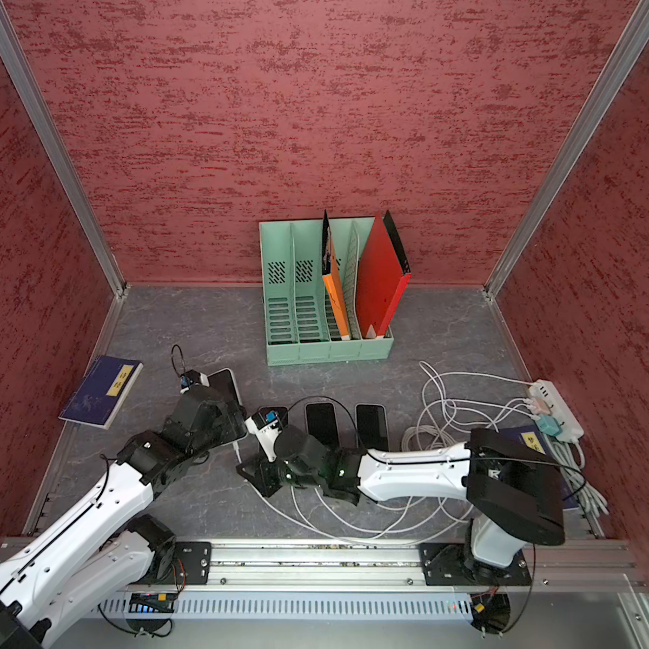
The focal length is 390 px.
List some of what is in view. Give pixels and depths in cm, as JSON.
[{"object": "orange folder", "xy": [330, 273], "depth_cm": 82.9}, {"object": "red folder", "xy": [380, 298], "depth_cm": 92.5}, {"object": "green file organizer", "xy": [302, 328], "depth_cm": 112.8}, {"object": "grey patterned folder", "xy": [353, 244], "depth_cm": 104.9}]
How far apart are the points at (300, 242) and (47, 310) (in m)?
0.636
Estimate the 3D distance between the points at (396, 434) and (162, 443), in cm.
57.0
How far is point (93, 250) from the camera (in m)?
1.127
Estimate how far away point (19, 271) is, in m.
0.822
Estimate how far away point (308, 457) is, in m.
0.608
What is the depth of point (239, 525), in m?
0.802
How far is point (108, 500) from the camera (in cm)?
49.5
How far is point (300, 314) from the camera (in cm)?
116.3
